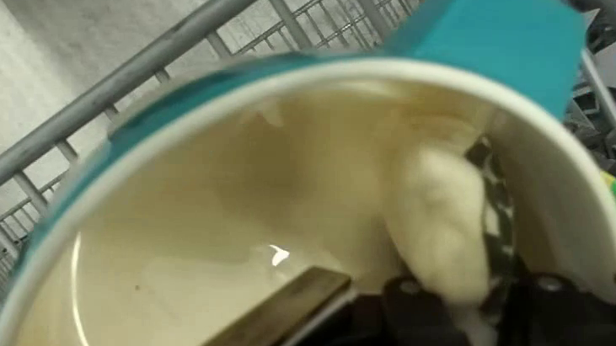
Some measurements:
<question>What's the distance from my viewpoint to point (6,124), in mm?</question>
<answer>The camera is 1052 mm from point (6,124).</answer>
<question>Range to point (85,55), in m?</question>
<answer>Maybe 0.990 m.</answer>
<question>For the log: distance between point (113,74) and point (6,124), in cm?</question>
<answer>Just about 96.9 cm.</answer>
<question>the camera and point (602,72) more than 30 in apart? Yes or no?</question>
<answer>No</answer>
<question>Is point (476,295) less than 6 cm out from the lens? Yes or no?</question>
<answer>No</answer>
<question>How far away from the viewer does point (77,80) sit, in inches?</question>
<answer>About 39.6 in from the camera.</answer>
